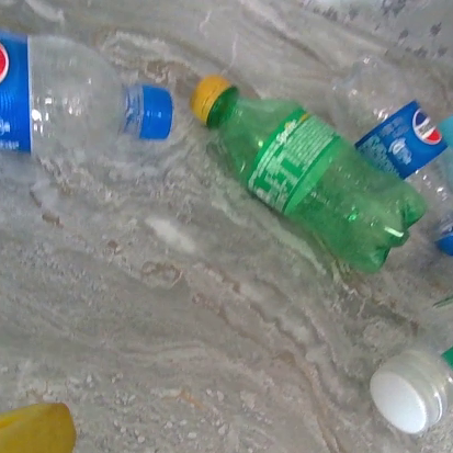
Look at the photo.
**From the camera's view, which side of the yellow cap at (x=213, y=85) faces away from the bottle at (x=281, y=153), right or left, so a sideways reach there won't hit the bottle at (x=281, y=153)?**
left

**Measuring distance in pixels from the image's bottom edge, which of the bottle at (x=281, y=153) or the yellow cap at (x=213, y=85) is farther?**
the yellow cap

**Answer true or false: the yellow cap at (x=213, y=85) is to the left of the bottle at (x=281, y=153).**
true

